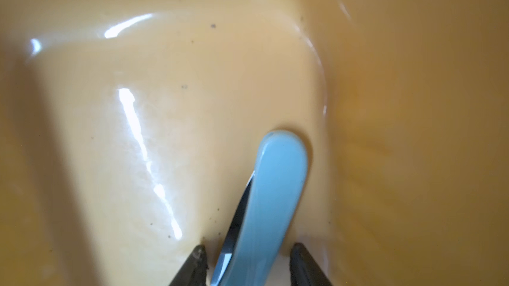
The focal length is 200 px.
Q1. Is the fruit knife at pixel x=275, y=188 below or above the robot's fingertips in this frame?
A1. The fruit knife at pixel x=275, y=188 appears above the robot's fingertips in the frame.

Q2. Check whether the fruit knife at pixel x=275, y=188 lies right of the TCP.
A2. Yep.

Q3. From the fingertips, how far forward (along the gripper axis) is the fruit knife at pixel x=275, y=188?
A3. Roughly 0.7cm ahead of the tips.

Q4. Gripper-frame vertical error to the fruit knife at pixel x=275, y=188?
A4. You'd move 3.3cm up.

